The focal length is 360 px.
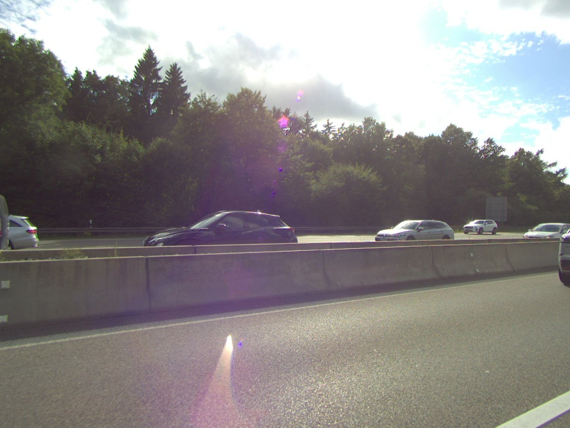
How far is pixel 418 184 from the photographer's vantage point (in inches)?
2664

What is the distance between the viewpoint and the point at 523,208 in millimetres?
69487

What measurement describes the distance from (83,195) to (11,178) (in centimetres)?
517

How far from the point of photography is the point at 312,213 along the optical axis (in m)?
43.6

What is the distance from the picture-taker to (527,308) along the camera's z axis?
632cm

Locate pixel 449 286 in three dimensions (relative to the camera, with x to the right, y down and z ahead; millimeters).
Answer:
(3589, 1508, 8117)

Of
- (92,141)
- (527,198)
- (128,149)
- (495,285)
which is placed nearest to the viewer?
(495,285)

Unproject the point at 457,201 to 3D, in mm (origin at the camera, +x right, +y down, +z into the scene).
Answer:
(30057, -2079, 65135)

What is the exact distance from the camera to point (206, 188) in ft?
118

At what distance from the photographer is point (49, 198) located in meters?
28.1

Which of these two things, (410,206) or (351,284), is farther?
(410,206)

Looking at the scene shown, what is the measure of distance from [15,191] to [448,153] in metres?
74.7

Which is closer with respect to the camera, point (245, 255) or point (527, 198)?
point (245, 255)

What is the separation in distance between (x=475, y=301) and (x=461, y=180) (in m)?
69.9

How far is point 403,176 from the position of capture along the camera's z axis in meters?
64.2

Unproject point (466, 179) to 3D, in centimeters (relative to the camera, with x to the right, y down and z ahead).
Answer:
(3372, -621, 6939)

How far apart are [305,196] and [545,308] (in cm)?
3549

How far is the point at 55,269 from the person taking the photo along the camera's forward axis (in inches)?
192

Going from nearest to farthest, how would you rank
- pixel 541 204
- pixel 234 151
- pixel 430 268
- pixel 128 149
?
1. pixel 430 268
2. pixel 128 149
3. pixel 234 151
4. pixel 541 204

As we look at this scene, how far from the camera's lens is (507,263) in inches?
442

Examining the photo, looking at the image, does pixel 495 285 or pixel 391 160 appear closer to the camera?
pixel 495 285

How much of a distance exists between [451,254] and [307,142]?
4891cm

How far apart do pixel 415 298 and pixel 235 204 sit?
35.2 m
